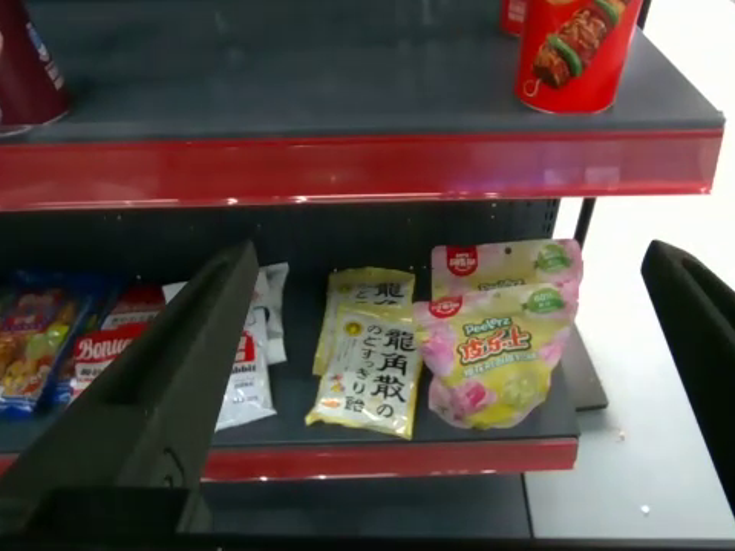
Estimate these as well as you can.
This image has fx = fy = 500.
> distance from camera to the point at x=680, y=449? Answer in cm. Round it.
The point at x=680, y=449 sits about 105 cm away.
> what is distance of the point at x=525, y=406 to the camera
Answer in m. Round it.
Depth: 0.60 m.
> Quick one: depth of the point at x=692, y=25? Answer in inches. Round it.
102 in, roughly.
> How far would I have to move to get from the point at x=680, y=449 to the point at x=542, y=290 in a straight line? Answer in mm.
About 830 mm apart.
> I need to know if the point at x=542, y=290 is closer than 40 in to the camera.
Yes.
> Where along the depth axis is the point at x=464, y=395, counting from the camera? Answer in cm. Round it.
It's roughly 57 cm from the lens.
